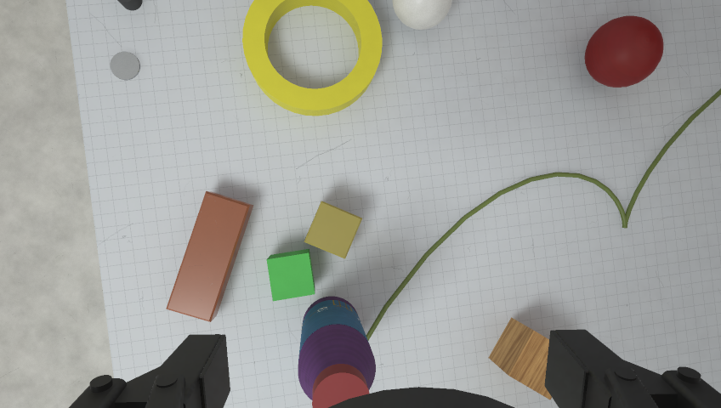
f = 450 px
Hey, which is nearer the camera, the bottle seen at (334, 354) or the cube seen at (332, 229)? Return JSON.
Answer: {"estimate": "bottle"}
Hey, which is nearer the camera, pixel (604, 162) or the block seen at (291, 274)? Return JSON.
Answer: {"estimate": "block seen at (291, 274)"}
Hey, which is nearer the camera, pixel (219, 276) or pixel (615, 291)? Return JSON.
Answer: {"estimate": "pixel (219, 276)"}
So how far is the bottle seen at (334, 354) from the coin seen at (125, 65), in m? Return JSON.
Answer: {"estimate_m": 0.28}
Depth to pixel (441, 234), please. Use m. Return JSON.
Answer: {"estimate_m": 0.39}
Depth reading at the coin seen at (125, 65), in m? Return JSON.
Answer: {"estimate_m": 0.36}
